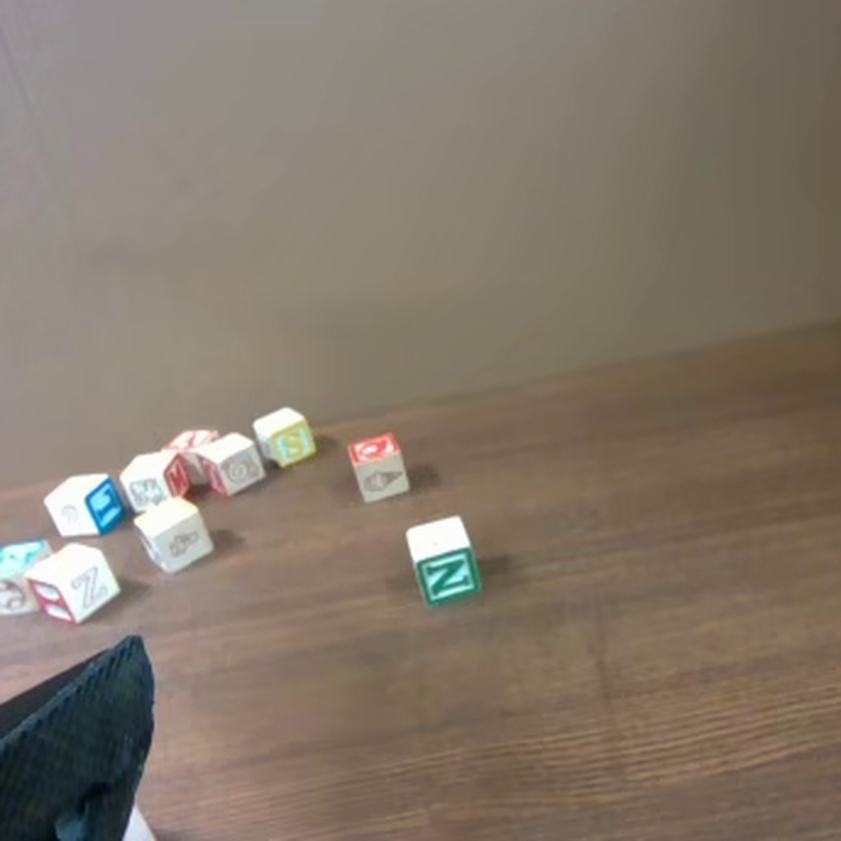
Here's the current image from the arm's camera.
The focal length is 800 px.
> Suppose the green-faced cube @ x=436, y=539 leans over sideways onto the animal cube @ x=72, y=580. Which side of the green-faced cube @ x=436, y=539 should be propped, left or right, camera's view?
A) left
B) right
A
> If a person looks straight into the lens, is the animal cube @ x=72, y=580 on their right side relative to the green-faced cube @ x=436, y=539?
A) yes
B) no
A
